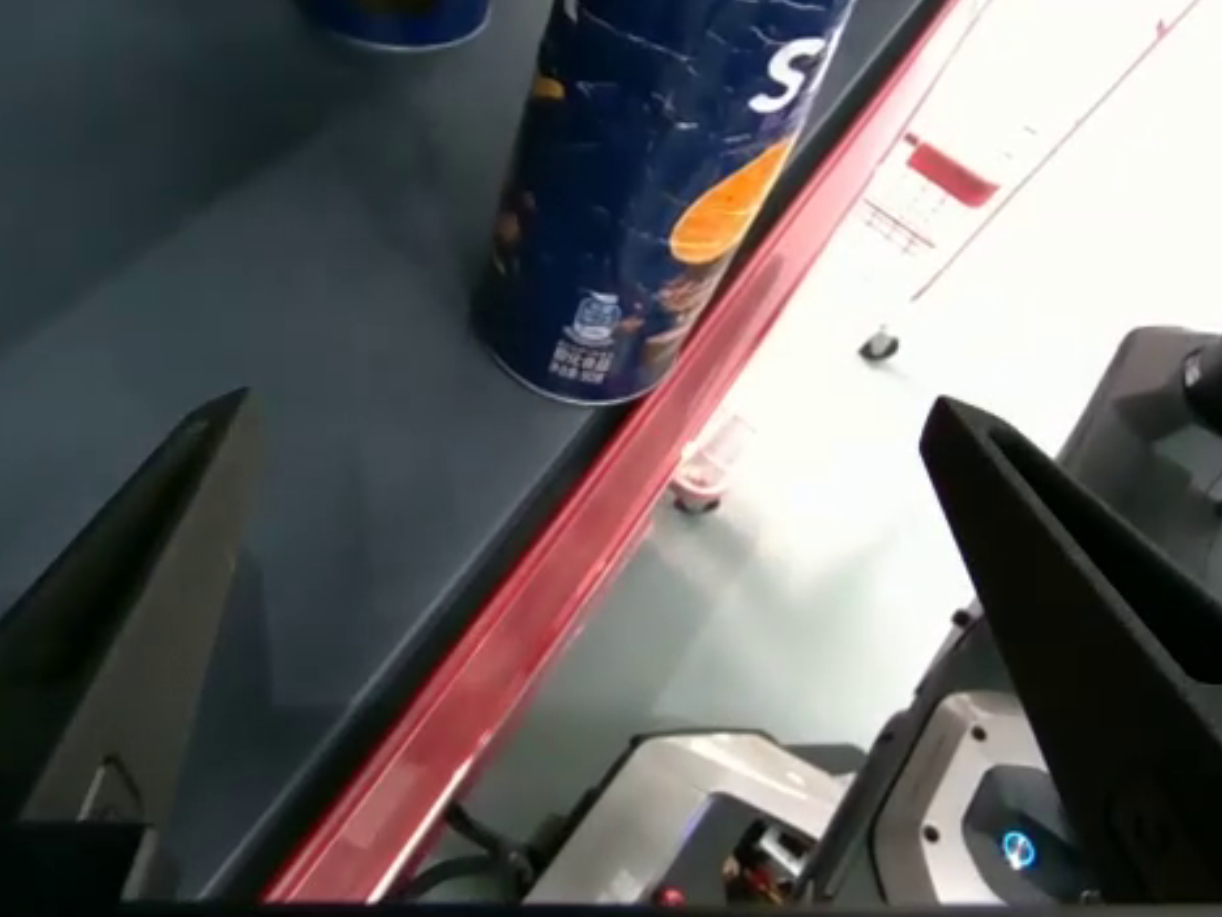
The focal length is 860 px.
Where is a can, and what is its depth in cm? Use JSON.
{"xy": [682, 58], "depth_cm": 16.3}
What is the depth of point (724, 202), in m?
0.20
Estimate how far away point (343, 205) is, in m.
0.28
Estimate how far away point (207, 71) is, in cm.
30.0
